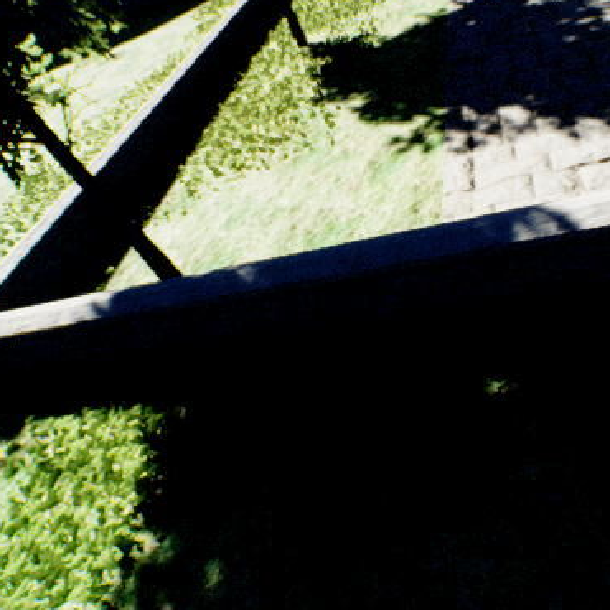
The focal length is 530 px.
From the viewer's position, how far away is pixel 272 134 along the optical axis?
327 inches

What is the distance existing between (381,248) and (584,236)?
144cm

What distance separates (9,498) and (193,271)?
2.71 meters

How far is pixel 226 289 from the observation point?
15.0 feet

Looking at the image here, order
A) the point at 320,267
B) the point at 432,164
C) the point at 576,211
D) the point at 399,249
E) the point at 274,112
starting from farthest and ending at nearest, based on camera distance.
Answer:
the point at 274,112 → the point at 432,164 → the point at 320,267 → the point at 399,249 → the point at 576,211

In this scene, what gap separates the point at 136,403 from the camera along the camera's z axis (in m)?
5.37

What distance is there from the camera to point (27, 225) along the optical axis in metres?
9.99

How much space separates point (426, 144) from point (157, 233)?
3912 millimetres

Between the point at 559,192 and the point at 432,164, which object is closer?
the point at 559,192

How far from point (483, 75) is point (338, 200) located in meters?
2.88

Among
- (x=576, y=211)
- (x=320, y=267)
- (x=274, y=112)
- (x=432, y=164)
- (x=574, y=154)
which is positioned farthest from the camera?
(x=274, y=112)

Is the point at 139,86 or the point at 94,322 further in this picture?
the point at 139,86

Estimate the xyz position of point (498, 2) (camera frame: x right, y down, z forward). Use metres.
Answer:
(3.36, -5.28, 8.16)

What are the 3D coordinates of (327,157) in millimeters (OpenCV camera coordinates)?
(325, -2057, 7031)

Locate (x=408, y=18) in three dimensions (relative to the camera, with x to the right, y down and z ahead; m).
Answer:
(2.00, -5.59, 9.40)

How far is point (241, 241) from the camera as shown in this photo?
653 cm

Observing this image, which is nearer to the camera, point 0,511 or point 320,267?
point 320,267

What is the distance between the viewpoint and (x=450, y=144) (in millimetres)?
5944

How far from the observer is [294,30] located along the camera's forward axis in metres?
10.5

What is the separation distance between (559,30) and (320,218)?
14.8 ft

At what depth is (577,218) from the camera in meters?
3.29

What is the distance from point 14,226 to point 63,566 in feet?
24.6

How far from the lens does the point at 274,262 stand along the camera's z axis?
14.5 feet
